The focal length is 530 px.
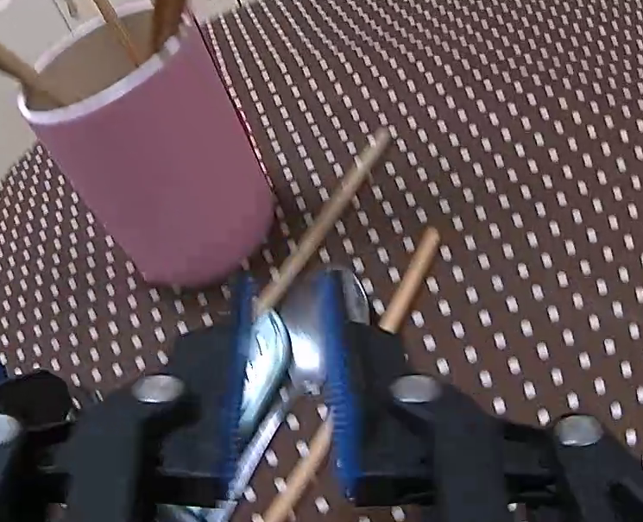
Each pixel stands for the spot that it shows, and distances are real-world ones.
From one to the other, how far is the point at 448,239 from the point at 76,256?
19.6 cm

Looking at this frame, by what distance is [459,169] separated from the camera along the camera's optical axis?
247mm

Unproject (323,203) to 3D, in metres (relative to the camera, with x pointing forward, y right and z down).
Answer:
(0.256, 0.001, -0.028)

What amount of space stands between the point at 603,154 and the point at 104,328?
25.3cm

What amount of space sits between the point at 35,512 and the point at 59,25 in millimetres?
1146

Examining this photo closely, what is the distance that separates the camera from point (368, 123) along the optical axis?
11.03 inches

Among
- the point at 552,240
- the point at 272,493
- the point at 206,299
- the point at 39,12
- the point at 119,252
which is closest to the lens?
the point at 272,493

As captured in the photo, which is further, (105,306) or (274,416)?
(105,306)

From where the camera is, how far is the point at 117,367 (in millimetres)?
227

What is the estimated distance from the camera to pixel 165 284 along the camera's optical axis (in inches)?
9.88

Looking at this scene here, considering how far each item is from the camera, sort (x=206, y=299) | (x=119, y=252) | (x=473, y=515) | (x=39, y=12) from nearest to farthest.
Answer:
(x=473, y=515)
(x=206, y=299)
(x=119, y=252)
(x=39, y=12)

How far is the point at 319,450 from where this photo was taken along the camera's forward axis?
0.187 meters

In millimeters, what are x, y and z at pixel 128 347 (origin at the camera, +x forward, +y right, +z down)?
(234, -87, 42)

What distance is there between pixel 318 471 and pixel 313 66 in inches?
9.52

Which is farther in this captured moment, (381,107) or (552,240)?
(381,107)

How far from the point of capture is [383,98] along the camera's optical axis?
288 mm

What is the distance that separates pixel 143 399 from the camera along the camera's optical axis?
80 mm

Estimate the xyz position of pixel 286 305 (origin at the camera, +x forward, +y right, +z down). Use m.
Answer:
(0.227, -0.015, 0.019)

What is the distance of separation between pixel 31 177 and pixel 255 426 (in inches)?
9.89

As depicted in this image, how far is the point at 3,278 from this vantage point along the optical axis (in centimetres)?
28.0

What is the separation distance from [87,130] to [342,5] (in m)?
0.257

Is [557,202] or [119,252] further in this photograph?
[119,252]

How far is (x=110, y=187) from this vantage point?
0.195 meters
